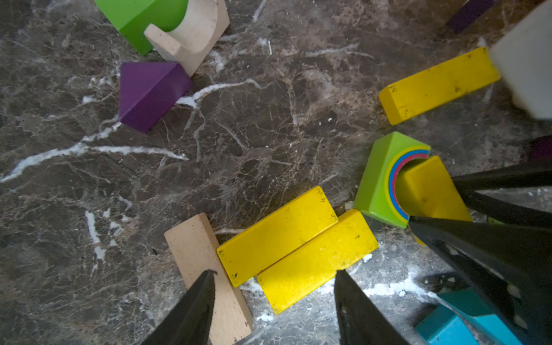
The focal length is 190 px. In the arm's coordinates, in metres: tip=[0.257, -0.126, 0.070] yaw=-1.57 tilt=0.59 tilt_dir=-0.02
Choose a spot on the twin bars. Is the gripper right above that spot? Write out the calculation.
Twin bars: pixel (278, 236)
Where the gripper would land: (272, 253)
Offset right in the picture ≈ 0.004 m
Offset up in the picture ≈ 0.011 m
Picture right, in the arm's axes = (cos(yaw), sin(yaw)) = (cos(-1.57), sin(-1.57)) = (0.001, -1.000)
Picture up, in the arm's axes = (-sin(yaw), cos(yaw)) = (1.000, 0.001)
Move = offset right × picture right + offset up × picture up = 0.004 × (0.001, -1.000) + 0.011 × (1.000, 0.001) = (0.011, -0.004) m
Target = tip + move = (0.257, -0.126) + (0.011, -0.004) = (0.268, -0.130) m
Length of the move = √(0.011² + (-0.004)²) = 0.012 m
Lined up (within 0.02 m)? 0.012 < 0.02, so yes
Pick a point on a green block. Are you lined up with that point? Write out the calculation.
Green block: pixel (140, 21)
Where the gripper would land: (272, 253)
Offset right in the picture ≈ -0.100 m
Offset up in the picture ≈ 0.162 m
Picture right, in the arm's axes = (cos(yaw), sin(yaw)) = (cos(-1.57), sin(-1.57)) = (0.001, -1.000)
Picture up, in the arm's axes = (-sin(yaw), cos(yaw)) = (1.000, 0.001)
Move = offset right × picture right + offset up × picture up = -0.100 × (0.001, -1.000) + 0.162 × (1.000, 0.001) = (0.162, 0.100) m
Target = tip + move = (0.257, -0.126) + (0.162, 0.100) = (0.419, -0.026) m
Length of the move = √(0.162² + 0.100²) = 0.190 m
Lined up (within 0.02 m)? 0.190 ≥ 0.02, so no
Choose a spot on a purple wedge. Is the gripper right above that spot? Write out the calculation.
Purple wedge: pixel (149, 96)
Where the gripper would land: (272, 253)
Offset right in the picture ≈ -0.089 m
Offset up in the picture ≈ 0.107 m
Picture right, in the arm's axes = (cos(yaw), sin(yaw)) = (cos(-1.57), sin(-1.57)) = (0.001, -1.000)
Picture up, in the arm's axes = (-sin(yaw), cos(yaw)) = (1.000, 0.001)
Move = offset right × picture right + offset up × picture up = -0.089 × (0.001, -1.000) + 0.107 × (1.000, 0.001) = (0.107, 0.089) m
Target = tip + move = (0.257, -0.126) + (0.107, 0.089) = (0.364, -0.037) m
Length of the move = √(0.107² + 0.089²) = 0.139 m
Lined up (within 0.02 m)? 0.139 ≥ 0.02, so no
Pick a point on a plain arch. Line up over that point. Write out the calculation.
Plain arch: pixel (191, 32)
Where the gripper would land: (272, 253)
Offset right in the picture ≈ -0.067 m
Offset up in the picture ≈ 0.166 m
Picture right, in the arm's axes = (cos(yaw), sin(yaw)) = (cos(-1.57), sin(-1.57)) = (0.001, -1.000)
Picture up, in the arm's axes = (-sin(yaw), cos(yaw)) = (1.000, 0.001)
Move = offset right × picture right + offset up × picture up = -0.067 × (0.001, -1.000) + 0.166 × (1.000, 0.001) = (0.166, 0.067) m
Target = tip + move = (0.257, -0.126) + (0.166, 0.067) = (0.423, -0.059) m
Length of the move = √(0.166² + 0.067²) = 0.179 m
Lined up before the move (within 0.02 m)? 0.179 ≥ 0.02, so no
